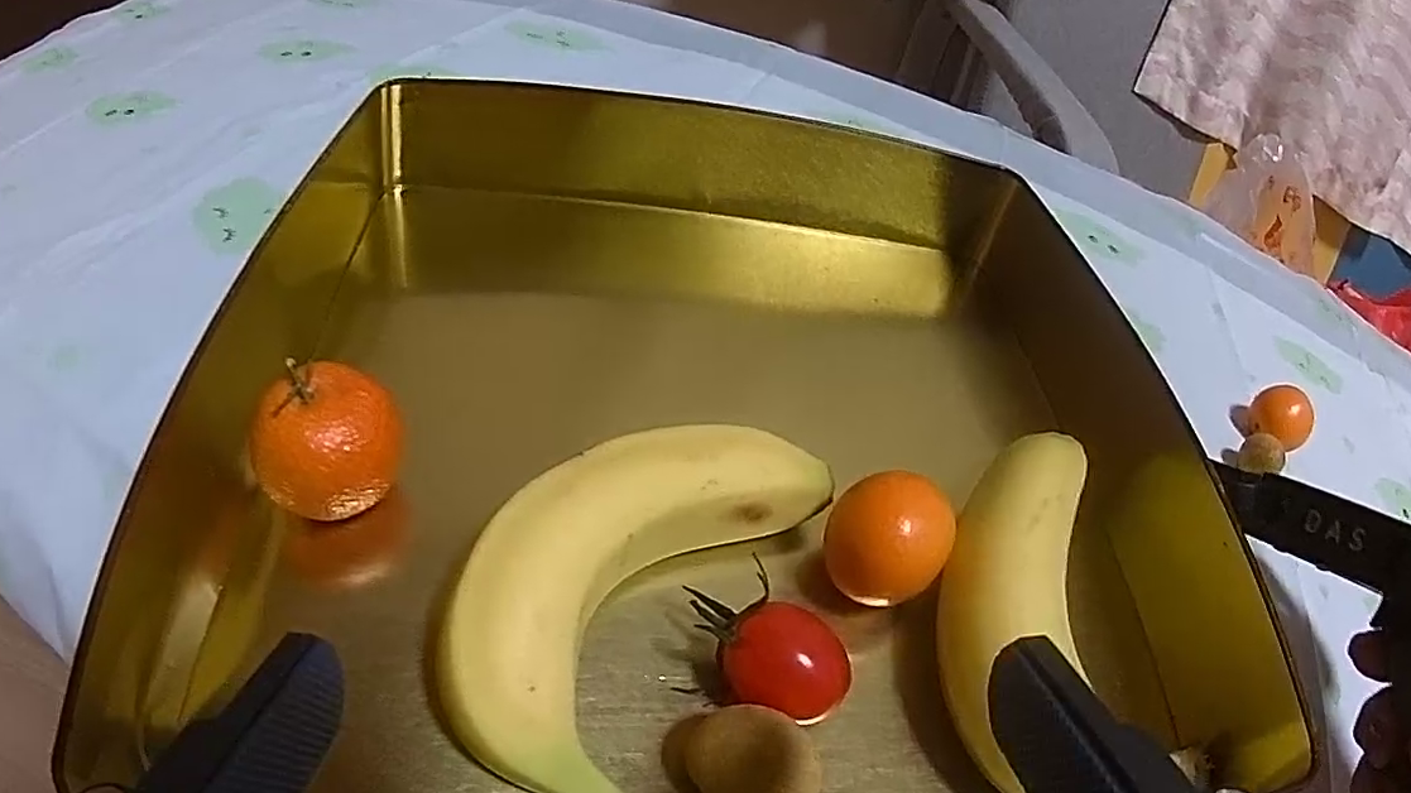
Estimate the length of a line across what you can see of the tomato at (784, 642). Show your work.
Actual size ≈ 2.7 cm
Opposite edges: (720, 668), (828, 626)
Size in the image = sqrt((828 - 720)^2 + (668 - 626)^2) = 116 px
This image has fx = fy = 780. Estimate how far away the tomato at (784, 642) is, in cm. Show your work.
Depth = focal length * actual size / size in the image = 780 * 2.7 / 116 = 18.2 cm
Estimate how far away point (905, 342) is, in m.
0.295
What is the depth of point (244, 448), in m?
0.191
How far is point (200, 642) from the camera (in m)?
0.159
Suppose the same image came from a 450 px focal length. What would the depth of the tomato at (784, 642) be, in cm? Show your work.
Depth = focal length * actual size / size in the image = 450 * 2.7 / 116 = 10.5 cm
